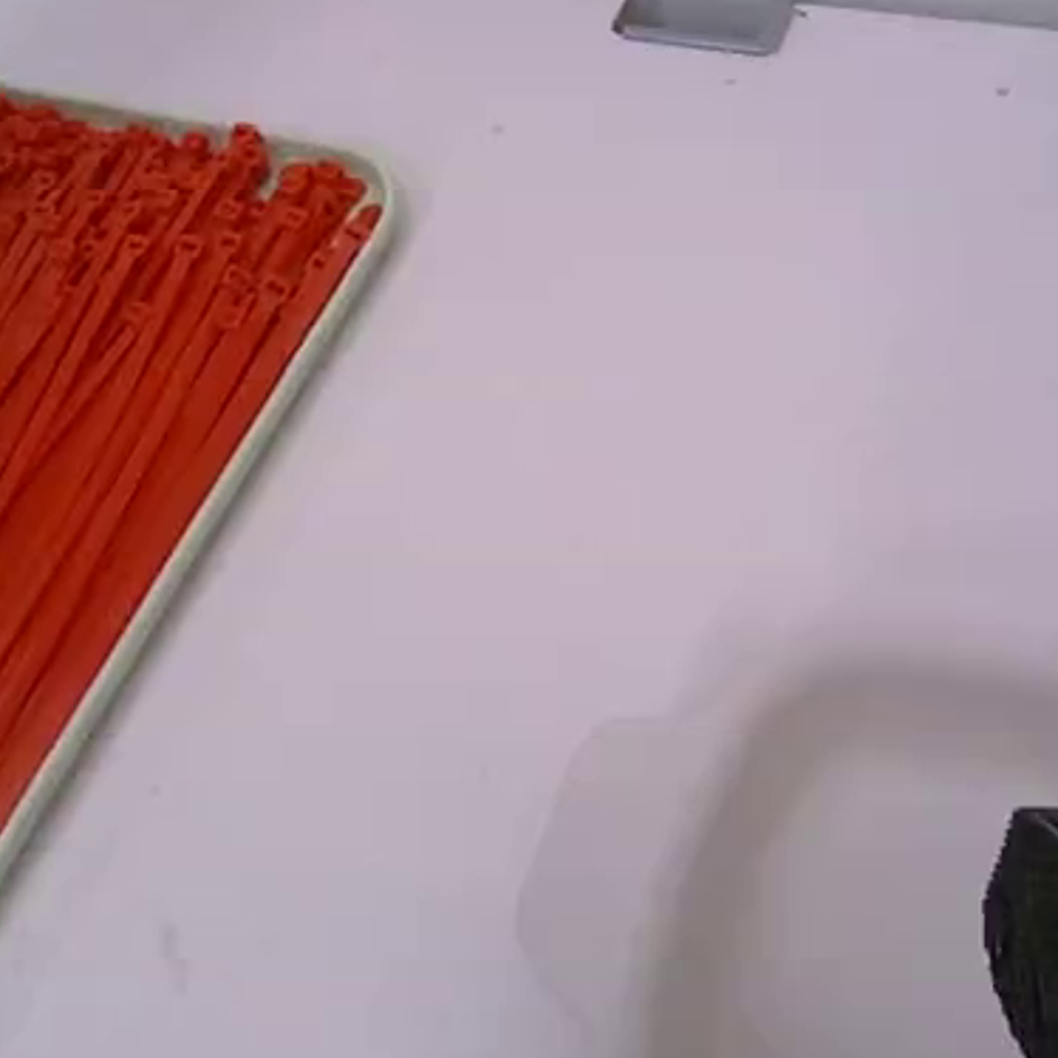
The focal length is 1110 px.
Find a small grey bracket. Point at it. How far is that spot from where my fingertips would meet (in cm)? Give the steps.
Where the fingertips would meet: pixel (470, 880), depth: about 9.5 cm
Small grey bracket: pixel (663, 21), depth: about 42.5 cm
Ahead = object depth - fingertip depth = 42.5 - 9.5 = 33.0 cm
Right of the fingertips: about 7.7 cm
Down from the fingertips: about -20.9 cm
Total distance = sqrt(ahead^2 + right^2 + down^2) = sqrt(33.0^2 + 7.7^2 + (-20.9)^2) = 39.8 cm
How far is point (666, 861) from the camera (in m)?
0.26
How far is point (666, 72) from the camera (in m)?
0.41
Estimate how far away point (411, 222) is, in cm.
39.0
